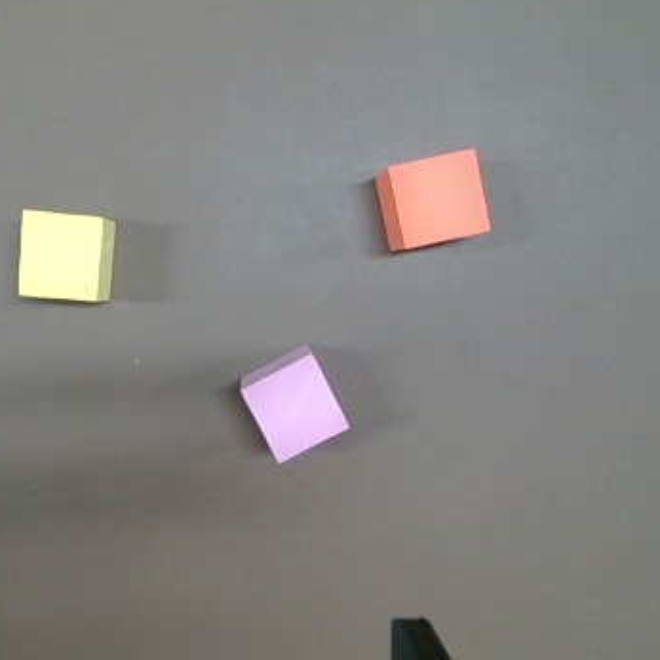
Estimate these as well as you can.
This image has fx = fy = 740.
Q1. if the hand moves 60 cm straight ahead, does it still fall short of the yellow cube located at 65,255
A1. no

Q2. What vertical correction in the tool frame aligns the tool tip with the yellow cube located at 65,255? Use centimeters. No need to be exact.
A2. up 9 cm

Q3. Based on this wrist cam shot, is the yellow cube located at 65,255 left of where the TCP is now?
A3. yes

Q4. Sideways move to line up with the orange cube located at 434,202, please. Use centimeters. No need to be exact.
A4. right 16 cm

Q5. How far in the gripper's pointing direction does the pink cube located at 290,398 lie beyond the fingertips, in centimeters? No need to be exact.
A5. about 37 cm

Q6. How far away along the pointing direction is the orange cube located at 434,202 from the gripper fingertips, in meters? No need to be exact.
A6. about 0.37 m

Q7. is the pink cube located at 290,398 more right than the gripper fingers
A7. yes

